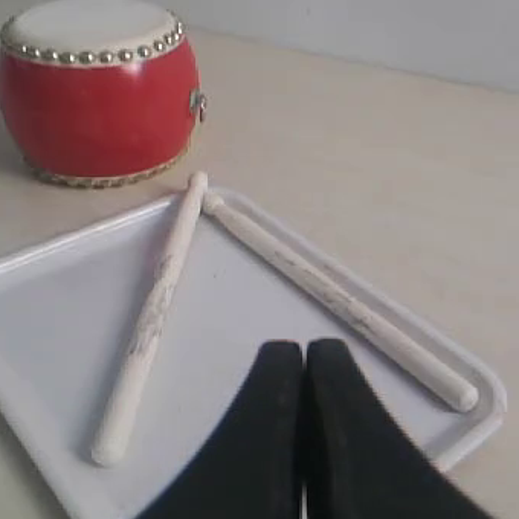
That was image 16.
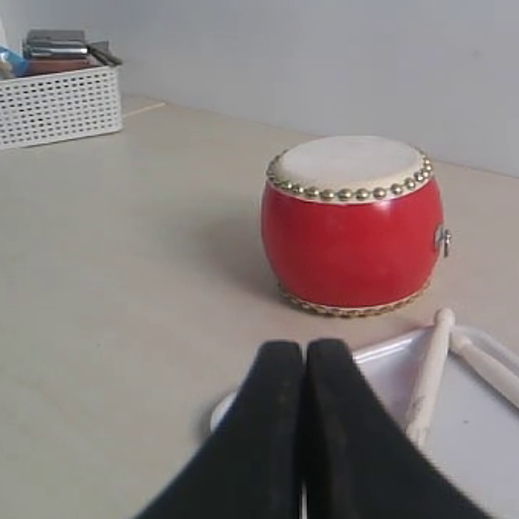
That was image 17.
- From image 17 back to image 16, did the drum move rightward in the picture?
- No.
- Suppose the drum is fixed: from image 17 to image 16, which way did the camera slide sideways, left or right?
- Right.
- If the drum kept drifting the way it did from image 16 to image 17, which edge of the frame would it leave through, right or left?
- Right.
